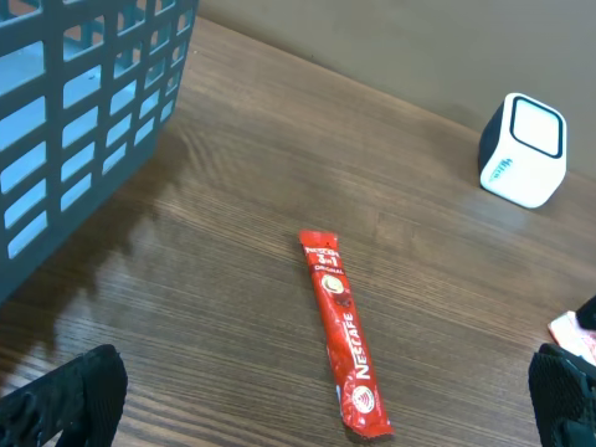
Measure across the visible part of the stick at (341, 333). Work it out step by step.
Physical span ≈ 2.5 cm
Opposite edges: (326, 338), (362, 328)
Span in the image = √((362 − 326)² + (338 − 328)²) = 37 px
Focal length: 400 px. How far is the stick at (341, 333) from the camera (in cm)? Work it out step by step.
Distance from the camera = focal length × physical span / span in the image = 400 × 2.5 / 37 = 27.0 cm
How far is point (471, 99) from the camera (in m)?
0.60
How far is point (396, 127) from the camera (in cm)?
53.6
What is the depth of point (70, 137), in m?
0.20
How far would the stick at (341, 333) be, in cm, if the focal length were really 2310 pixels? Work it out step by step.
Distance from the camera = focal length × physical span / span in the image = 2310 × 2.5 / 37 = 156.1 cm
